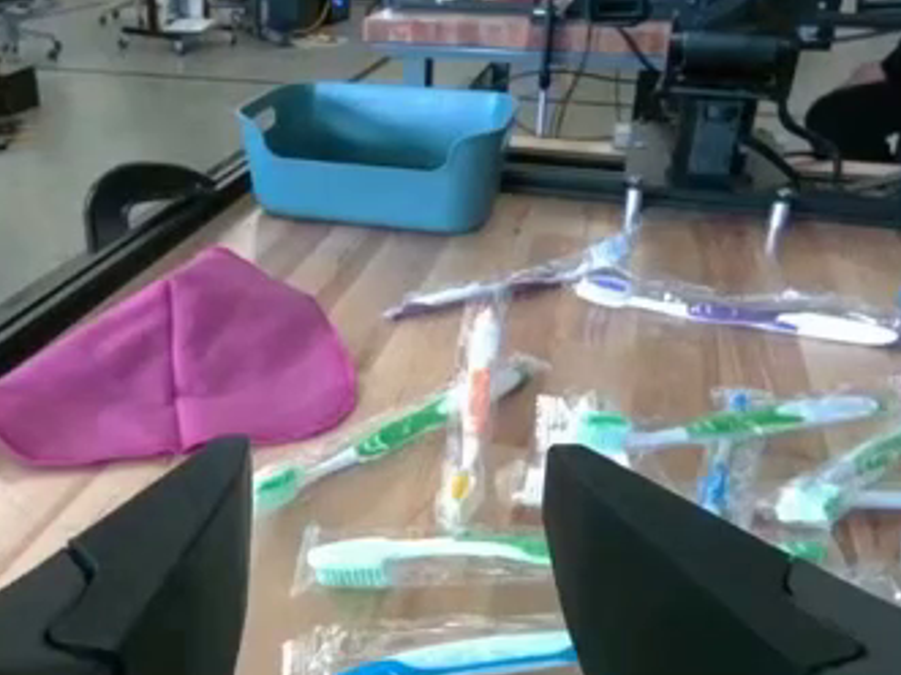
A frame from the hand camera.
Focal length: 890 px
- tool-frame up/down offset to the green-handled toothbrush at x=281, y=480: Down 5.1 in.
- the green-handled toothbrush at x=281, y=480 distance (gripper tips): 10.9 in.
